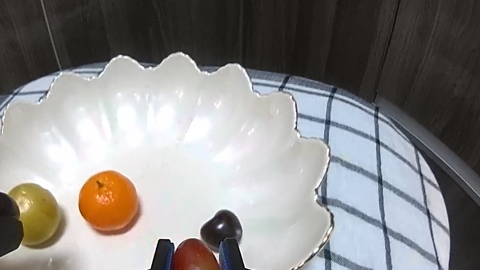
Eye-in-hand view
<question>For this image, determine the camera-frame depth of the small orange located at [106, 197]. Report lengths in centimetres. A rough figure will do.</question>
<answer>Roughly 21 centimetres</answer>
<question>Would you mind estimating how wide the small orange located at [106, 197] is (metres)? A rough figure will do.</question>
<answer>Roughly 0.05 metres</answer>
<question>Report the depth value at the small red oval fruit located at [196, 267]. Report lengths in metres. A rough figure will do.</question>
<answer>Roughly 0.11 metres</answer>
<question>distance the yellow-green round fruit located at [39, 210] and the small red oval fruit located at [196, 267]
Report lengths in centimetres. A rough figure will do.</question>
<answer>Roughly 14 centimetres</answer>
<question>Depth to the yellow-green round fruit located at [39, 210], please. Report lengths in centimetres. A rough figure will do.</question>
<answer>Roughly 20 centimetres</answer>
